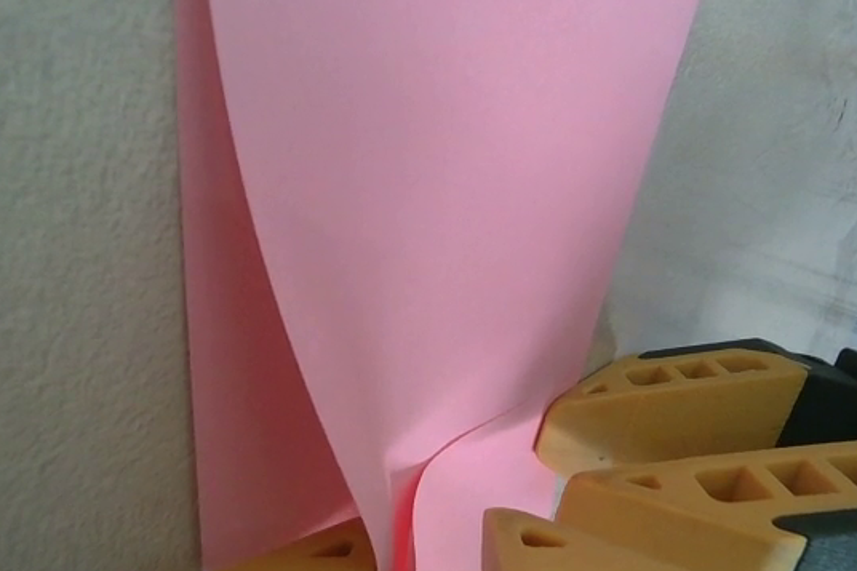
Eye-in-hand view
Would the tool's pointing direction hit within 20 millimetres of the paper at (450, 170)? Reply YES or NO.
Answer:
NO
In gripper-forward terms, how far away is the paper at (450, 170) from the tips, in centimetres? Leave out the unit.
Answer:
2.3
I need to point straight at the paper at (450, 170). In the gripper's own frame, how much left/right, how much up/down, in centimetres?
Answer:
right: 0.2; up: 5.0
